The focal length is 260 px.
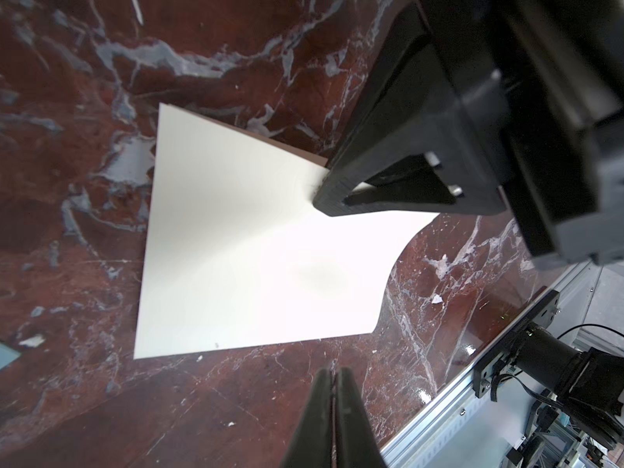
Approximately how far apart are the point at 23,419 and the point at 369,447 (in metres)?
0.15

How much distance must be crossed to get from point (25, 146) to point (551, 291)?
0.58m

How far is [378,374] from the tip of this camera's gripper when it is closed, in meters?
0.17

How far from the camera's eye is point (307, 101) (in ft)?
0.43

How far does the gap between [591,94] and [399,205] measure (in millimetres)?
75

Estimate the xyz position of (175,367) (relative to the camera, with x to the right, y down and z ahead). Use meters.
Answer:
(-0.072, 0.067, 0.146)

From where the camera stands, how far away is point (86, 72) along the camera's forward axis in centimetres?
9.5

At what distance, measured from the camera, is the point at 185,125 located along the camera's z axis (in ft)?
0.36

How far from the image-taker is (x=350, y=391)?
3.13 inches

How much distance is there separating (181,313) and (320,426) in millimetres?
97

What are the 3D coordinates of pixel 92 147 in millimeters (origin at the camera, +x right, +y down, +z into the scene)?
(-80, -30, 103)

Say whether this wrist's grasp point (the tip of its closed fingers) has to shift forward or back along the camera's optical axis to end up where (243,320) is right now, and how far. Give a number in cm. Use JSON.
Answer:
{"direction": "forward", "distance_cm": 6.0}

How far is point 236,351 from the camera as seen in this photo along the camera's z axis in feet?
0.53

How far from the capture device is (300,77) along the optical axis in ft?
0.41

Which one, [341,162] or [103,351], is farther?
[103,351]

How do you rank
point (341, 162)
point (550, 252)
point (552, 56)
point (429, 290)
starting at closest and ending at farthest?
point (552, 56)
point (550, 252)
point (341, 162)
point (429, 290)

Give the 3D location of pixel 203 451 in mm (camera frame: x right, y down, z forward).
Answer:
(-68, 130, 174)

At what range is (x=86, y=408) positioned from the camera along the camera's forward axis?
0.436 ft

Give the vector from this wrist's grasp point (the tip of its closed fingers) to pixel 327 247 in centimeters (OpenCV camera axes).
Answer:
(0.2, -4.2, 6.6)

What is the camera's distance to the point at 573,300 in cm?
46.1

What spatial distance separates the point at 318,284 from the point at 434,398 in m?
0.26

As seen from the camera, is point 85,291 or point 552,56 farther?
point 85,291

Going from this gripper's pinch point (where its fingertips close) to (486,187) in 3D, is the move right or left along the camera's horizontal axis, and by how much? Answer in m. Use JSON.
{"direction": "right", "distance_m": 0.052}

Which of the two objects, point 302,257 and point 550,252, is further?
point 302,257

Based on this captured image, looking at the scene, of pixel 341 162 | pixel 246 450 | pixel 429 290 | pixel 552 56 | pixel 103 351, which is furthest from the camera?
pixel 429 290

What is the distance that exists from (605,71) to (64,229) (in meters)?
0.16

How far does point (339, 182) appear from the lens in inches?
4.30
